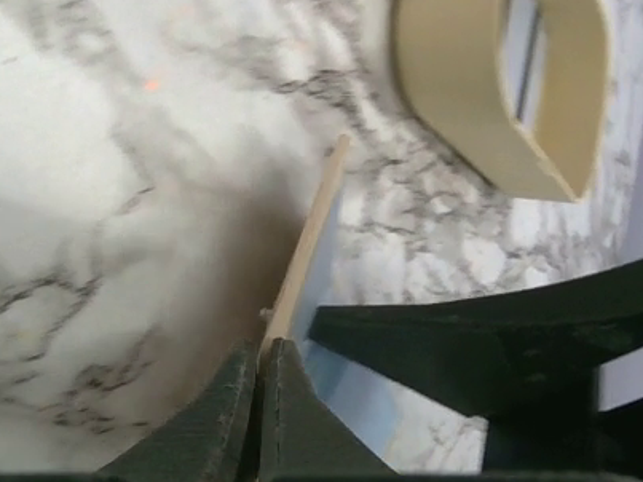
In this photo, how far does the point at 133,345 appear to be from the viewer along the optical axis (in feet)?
0.555

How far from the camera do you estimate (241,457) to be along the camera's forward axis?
0.271 ft

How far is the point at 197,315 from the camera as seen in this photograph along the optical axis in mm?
188

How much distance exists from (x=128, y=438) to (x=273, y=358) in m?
0.065

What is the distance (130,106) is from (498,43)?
0.136 meters

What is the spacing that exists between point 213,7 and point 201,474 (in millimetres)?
138

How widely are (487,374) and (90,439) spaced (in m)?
0.120

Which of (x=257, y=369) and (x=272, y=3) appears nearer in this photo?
(x=257, y=369)

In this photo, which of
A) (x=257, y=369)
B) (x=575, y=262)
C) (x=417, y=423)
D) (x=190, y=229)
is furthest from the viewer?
(x=575, y=262)

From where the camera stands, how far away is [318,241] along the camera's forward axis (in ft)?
0.575

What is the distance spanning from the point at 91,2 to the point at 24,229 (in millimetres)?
51

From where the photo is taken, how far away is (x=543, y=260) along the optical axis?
49.4 centimetres

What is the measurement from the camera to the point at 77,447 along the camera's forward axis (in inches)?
6.18

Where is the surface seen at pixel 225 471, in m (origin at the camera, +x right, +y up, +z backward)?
(-0.011, -0.027, -0.080)

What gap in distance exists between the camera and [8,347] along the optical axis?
13.9cm

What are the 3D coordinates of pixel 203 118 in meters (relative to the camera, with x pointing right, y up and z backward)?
(-0.031, 0.032, -0.182)

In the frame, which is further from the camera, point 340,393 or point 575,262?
point 575,262

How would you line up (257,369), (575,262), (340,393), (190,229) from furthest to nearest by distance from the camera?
(575,262)
(340,393)
(190,229)
(257,369)

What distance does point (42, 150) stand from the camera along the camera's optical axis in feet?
0.466

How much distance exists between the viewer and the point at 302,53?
0.218 m

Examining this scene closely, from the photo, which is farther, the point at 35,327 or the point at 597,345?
the point at 597,345

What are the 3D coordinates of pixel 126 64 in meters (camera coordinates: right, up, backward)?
(-0.045, 0.040, -0.159)
